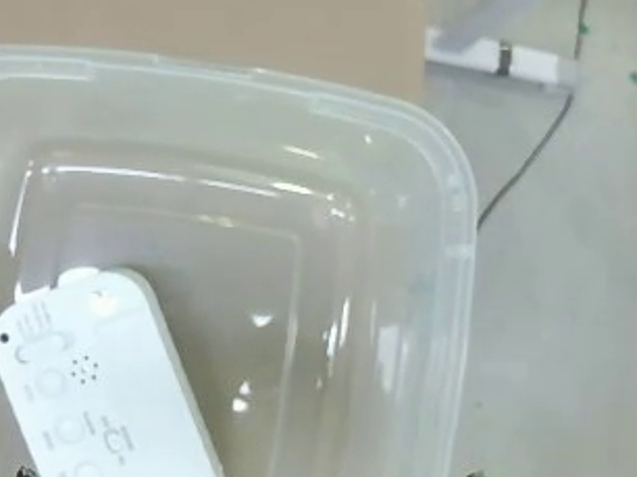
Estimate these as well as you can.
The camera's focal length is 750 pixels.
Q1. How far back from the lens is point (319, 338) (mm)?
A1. 361 millimetres.

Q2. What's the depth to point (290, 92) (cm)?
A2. 26.1 centimetres.

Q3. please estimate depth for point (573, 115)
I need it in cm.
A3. 143.3 centimetres.

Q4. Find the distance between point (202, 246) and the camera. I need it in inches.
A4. 13.9 inches.

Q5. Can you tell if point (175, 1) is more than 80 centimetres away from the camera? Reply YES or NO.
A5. NO.

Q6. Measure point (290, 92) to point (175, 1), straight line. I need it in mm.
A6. 128 millimetres.

